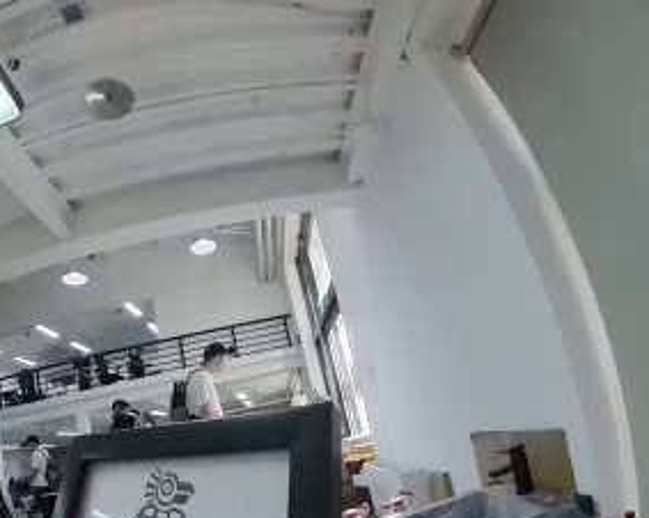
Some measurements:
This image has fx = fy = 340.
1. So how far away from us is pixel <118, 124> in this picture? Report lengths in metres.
1.777 m
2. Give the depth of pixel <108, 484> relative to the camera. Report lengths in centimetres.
11.4 cm
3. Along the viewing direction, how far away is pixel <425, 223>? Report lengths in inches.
67.8 in
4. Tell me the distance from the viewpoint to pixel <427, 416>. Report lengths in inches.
72.2 in
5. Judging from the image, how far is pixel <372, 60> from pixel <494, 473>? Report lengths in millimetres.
1917 mm
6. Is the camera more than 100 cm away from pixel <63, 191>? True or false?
True
